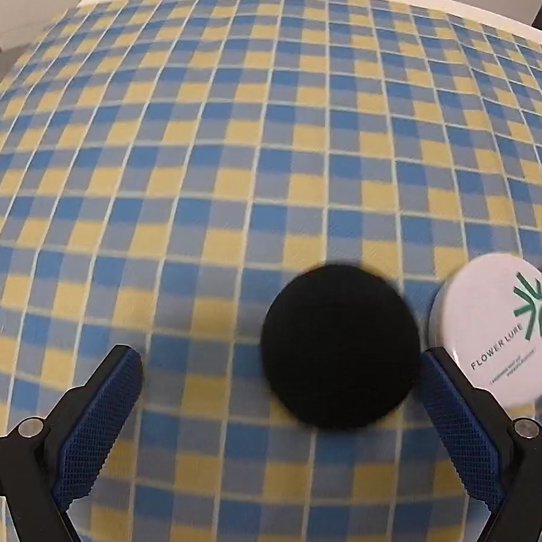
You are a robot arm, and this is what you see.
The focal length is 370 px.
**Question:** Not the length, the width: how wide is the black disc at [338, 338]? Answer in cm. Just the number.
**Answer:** 5.1

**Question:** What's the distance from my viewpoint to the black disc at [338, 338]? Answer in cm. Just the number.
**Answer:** 11.3

